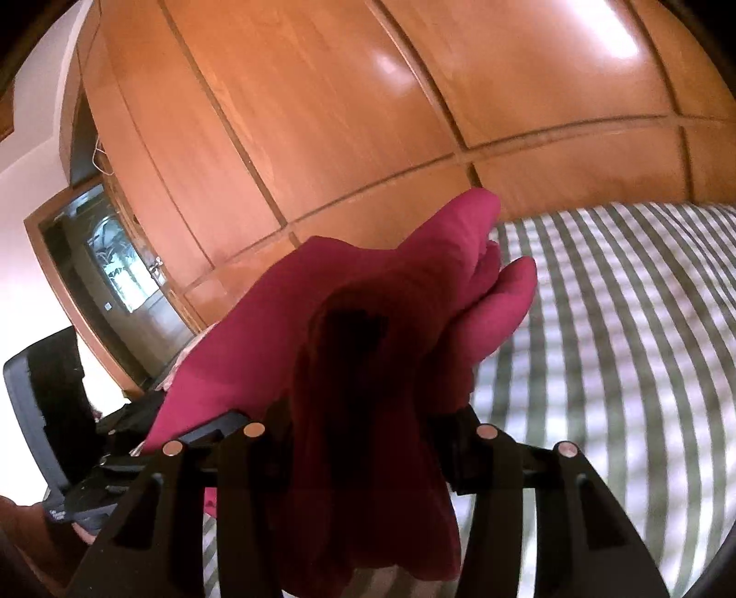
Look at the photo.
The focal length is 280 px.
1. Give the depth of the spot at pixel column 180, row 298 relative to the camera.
around 40.0 inches
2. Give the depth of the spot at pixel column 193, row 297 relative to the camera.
around 37.6 inches
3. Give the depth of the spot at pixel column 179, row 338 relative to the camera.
around 103.9 inches
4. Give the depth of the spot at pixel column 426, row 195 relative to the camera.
around 16.8 inches
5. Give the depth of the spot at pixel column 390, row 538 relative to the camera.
around 2.4 inches
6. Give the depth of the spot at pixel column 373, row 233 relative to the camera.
around 20.1 inches
